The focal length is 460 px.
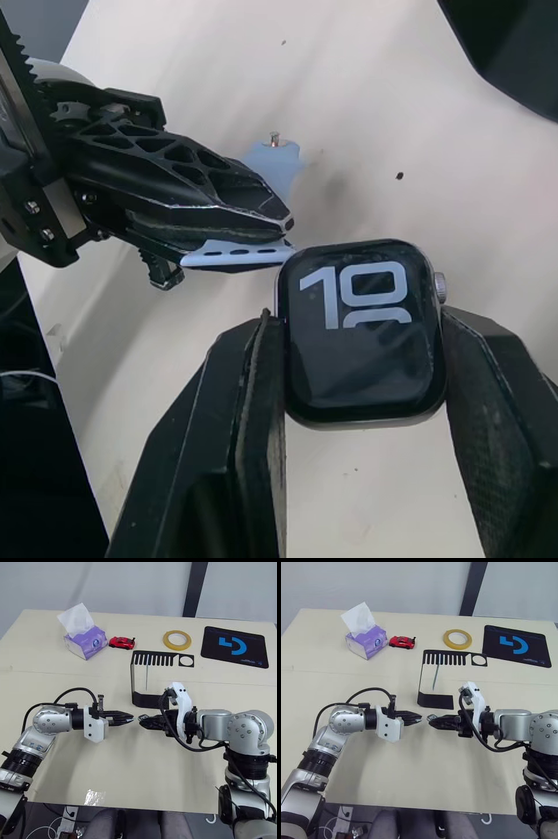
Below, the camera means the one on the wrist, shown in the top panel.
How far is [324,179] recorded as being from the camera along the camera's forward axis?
20.0 cm

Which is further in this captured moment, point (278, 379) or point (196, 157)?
point (196, 157)

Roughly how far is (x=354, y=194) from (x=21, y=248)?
0.124m

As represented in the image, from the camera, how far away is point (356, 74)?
0.207m

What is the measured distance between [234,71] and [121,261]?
0.451 ft

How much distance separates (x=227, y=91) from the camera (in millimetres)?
277

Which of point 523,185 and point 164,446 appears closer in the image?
point 164,446

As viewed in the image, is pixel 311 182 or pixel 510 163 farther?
pixel 311 182

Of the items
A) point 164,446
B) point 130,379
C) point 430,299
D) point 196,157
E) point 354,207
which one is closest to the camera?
point 164,446

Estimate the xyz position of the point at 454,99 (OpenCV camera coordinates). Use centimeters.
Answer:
(6.6, -6.7, 16.8)

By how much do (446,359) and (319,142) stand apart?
144 millimetres

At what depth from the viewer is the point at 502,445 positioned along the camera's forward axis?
0.062m

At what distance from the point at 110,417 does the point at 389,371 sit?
216 millimetres

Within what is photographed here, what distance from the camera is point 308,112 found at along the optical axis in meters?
0.221

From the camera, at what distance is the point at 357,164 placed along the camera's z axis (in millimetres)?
190

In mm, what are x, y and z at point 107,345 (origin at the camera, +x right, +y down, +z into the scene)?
(-103, 40, 284)

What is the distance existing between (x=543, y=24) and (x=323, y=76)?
0.336 feet

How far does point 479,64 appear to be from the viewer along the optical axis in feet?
0.517

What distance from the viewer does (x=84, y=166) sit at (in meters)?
0.141

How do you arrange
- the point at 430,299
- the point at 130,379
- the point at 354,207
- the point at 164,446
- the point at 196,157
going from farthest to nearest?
the point at 130,379
the point at 354,207
the point at 196,157
the point at 430,299
the point at 164,446

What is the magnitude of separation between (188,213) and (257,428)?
0.076 m

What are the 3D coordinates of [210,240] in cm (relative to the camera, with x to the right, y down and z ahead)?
(-1.9, -1.1, 12.8)

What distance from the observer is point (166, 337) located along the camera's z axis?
9.58 inches
